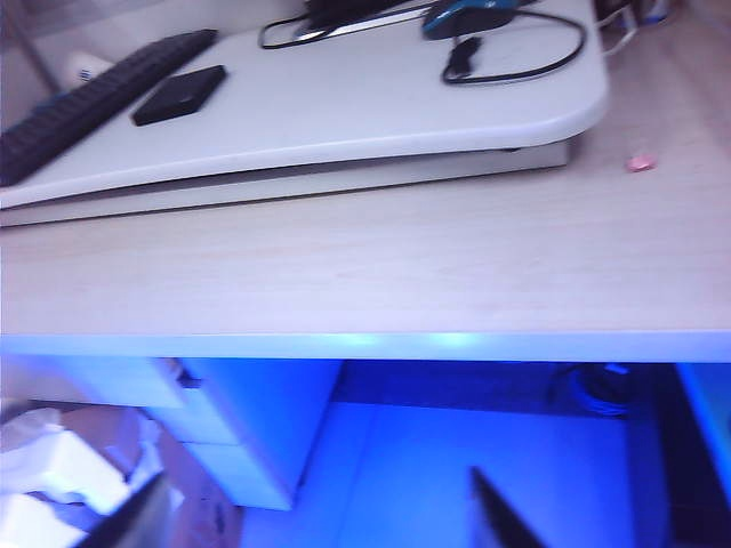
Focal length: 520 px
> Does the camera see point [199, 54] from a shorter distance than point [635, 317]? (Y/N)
N.
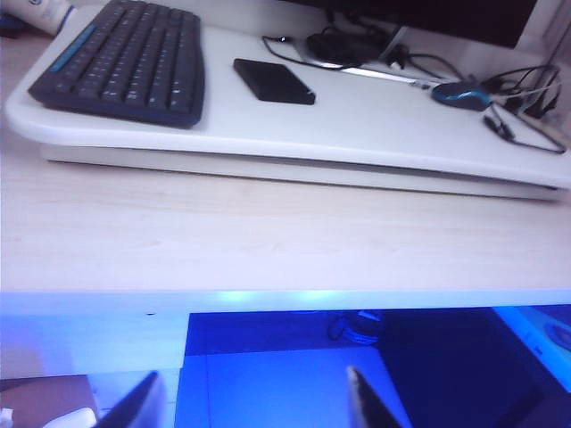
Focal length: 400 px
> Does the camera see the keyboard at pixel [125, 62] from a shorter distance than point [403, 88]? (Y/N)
Y.
